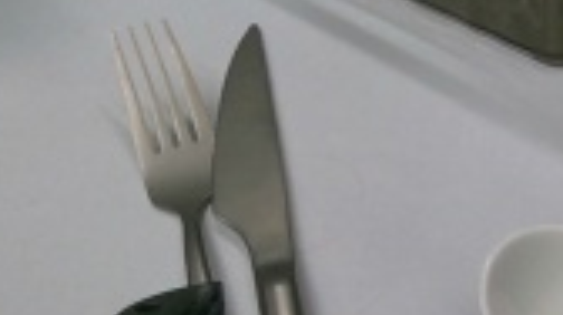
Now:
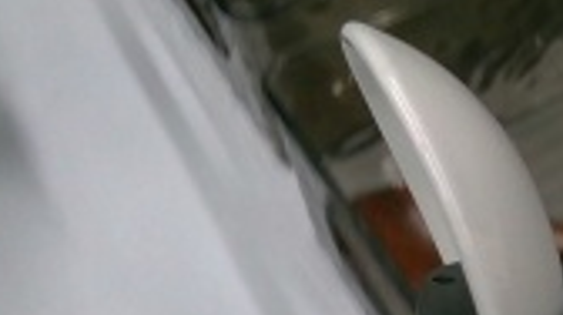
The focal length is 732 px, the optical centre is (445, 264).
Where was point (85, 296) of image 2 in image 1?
[88, 14]
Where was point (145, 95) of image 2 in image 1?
out of view
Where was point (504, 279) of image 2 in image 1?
out of view
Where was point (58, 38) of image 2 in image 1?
out of view
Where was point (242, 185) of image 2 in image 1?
out of view
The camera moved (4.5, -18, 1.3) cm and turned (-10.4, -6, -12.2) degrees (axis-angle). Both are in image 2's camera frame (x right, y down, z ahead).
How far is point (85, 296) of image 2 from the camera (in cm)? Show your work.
Match in image 1: (88, 14)
Lens distortion: small
Corrected for the turn = (88, 14) rotated by (10.4, 6, 12.2) degrees = (228, -198)
Disparity in y = -198 - 296 = -494 px
Pixels from centre = -198 - 264 = -462 px
Depth = (focal length * move down - pixels from centre * move ahead) / disparity = (732 * (-18) - (-462) * 1.3) / (-494) = (-13176 - (-600.6)) / (-494) = -12575.4 / (-494) = 25.5 cm
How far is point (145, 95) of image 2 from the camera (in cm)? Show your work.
Match in image 1: out of view, so can't triangulate
Depth by eye ~ 29.7 cm
